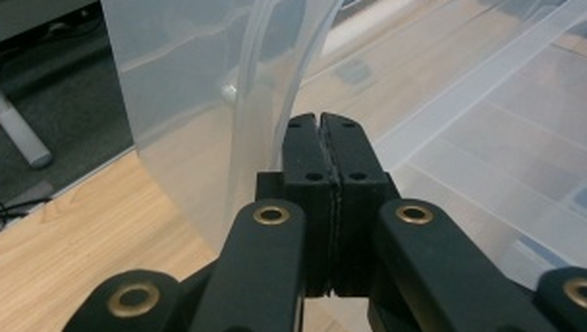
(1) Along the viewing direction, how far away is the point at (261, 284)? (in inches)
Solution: About 2.4 inches from the camera.
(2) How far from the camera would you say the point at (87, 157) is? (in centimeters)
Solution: Somewhere near 139.8 centimeters.
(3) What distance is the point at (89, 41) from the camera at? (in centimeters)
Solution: Somewhere near 190.1 centimeters.
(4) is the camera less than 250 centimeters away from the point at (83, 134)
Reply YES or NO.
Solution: YES
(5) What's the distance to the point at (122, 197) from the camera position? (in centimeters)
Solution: It's 38.2 centimeters away.
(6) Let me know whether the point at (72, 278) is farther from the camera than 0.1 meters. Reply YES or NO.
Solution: YES
